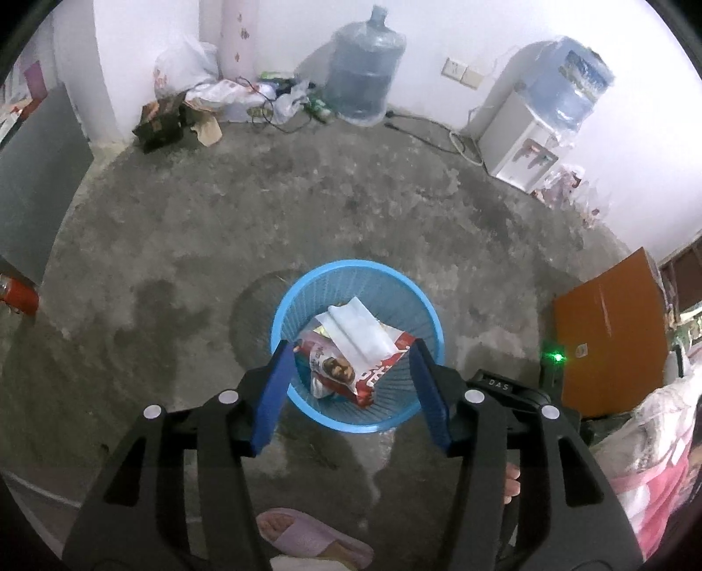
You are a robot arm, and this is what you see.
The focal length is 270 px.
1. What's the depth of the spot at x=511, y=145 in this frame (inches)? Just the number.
33.6
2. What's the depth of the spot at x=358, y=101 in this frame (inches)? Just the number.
34.3
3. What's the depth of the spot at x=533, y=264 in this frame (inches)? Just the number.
33.1
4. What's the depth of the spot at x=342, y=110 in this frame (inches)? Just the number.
35.4
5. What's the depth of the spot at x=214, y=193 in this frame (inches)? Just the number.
26.1
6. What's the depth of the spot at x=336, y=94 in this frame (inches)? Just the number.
33.9
